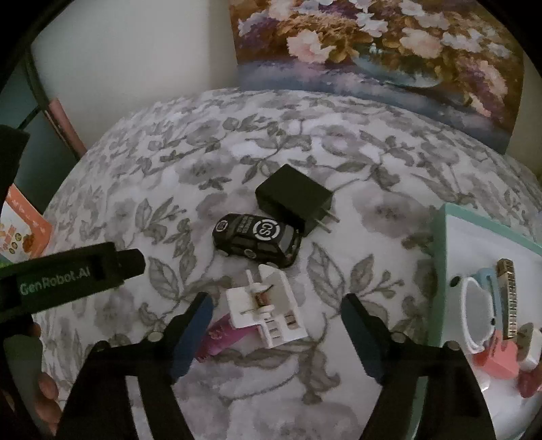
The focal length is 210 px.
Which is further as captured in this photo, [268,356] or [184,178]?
[184,178]

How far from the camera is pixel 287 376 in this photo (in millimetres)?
118

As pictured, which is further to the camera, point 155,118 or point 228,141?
point 155,118

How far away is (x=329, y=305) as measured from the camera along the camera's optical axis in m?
0.140

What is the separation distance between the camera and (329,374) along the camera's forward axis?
0.379 ft

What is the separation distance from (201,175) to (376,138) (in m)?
0.223

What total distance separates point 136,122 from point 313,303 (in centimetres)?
59.7

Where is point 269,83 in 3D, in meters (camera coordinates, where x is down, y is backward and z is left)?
(-0.306, -0.329, 0.011)

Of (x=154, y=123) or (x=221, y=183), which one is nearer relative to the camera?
(x=221, y=183)

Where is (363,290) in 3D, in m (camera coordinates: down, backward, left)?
(0.039, -0.141, -0.066)

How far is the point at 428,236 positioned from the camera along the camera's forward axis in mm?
151

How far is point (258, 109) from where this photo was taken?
29.6 centimetres

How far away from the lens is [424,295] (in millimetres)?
129

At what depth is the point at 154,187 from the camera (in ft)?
0.751

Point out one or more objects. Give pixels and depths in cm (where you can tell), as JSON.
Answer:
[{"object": "black toy car", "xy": [257, 241], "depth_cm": 14.4}, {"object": "black plug adapter", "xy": [294, 200], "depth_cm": 15.7}, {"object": "mint-green tray", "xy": [440, 271], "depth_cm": 11.6}, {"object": "white plastic clip", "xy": [268, 306], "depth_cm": 10.5}, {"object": "flower painting", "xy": [373, 44]}]

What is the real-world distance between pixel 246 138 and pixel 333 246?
0.608 feet

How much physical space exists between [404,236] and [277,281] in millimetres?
123

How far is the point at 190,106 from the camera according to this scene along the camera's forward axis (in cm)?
36.3
